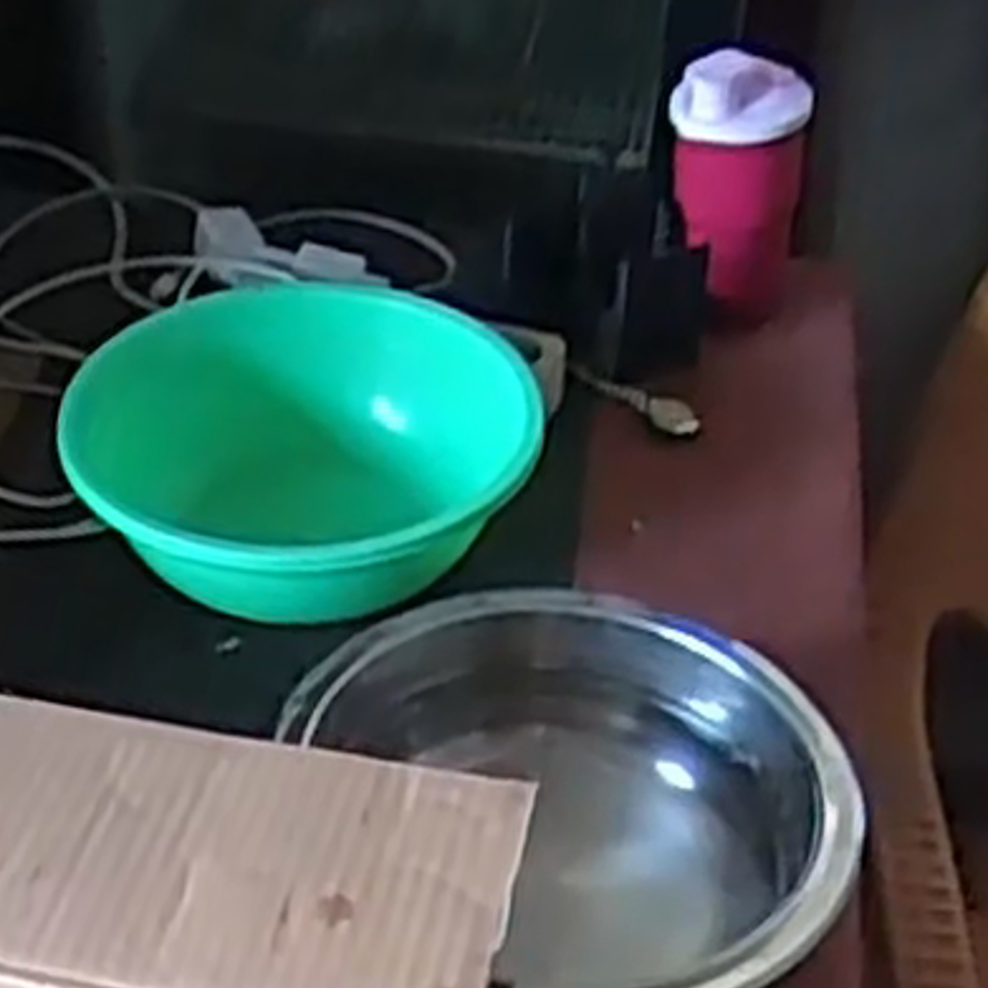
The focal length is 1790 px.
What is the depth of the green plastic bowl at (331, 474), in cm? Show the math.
Opposite edges: (56, 446), (545, 446)
Real span ≈ 24.8 cm
Span in pixels = 545 - 56 = 489 px
Distance from the camera = focal length × real span / span in pixels = 1790 × 24.8 / 489 = 90.8 cm
